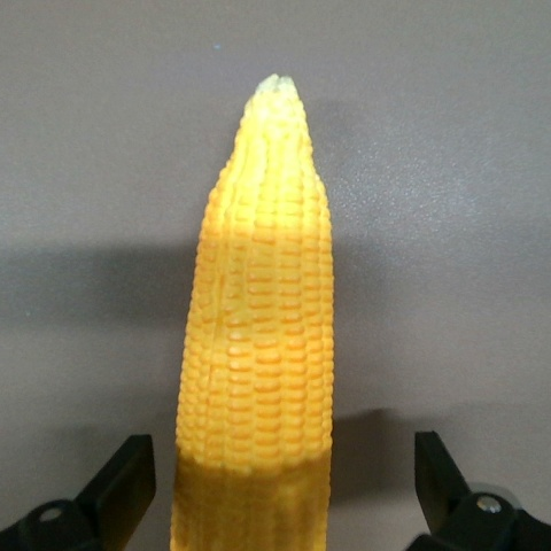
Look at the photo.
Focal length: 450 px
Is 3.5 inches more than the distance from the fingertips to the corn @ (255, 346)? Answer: Yes
